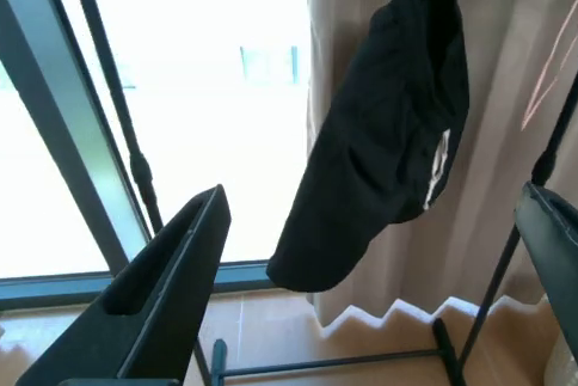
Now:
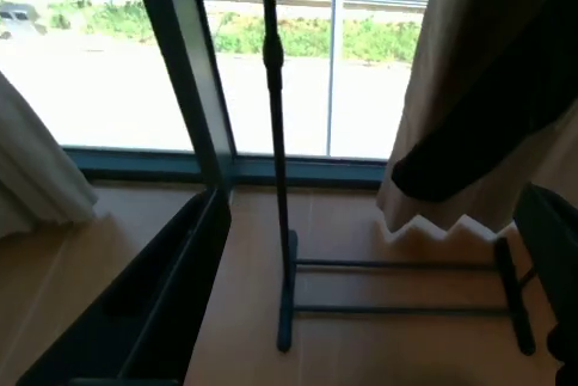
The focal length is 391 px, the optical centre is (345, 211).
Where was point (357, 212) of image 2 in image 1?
[290, 310]
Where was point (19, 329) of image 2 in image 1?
out of view
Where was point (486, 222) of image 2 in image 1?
[419, 304]
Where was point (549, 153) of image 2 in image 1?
[458, 229]
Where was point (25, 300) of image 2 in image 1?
out of view
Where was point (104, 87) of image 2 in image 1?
[17, 215]
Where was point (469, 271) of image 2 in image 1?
[409, 359]
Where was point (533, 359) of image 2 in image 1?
out of view
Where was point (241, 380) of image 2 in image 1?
out of view
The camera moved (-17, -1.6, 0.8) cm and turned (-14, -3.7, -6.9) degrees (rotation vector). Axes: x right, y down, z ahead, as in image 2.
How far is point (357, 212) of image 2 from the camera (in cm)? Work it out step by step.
Same point in image 1: (290, 310)
Lens distortion: small
With the camera's turn undone = (290, 310) rotated by (14, 3.7, 6.9) degrees = (311, 207)
Shift in x = 311 - 357 = -46 px
Pixels from centre = 311 - 345 = -34 px
Depth = (focal length * move right - pixels from centre * move ahead) / shift = (391 * (-17) - (-34) * 0.8) / (-46) = (-6647 - (-27.2)) / (-46) = -6619.8 / (-46) = 143.9 cm
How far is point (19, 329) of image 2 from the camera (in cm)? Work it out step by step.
Same point in image 1: out of view, so can't triangulate
Estimated depth ≈ 109.7 cm
